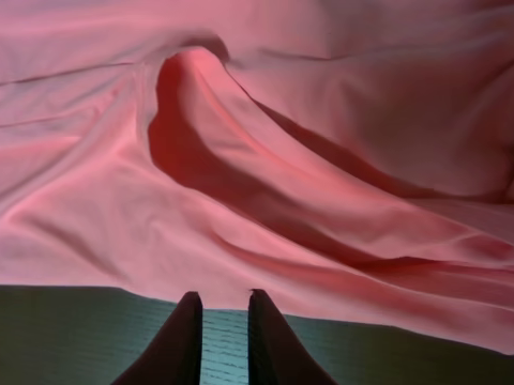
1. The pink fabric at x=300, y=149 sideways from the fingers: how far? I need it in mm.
Right 44 millimeters
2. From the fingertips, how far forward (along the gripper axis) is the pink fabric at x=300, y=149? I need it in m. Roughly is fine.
Approx. 0.13 meters
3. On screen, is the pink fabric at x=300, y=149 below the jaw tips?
No
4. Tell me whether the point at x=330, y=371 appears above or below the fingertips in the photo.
Below
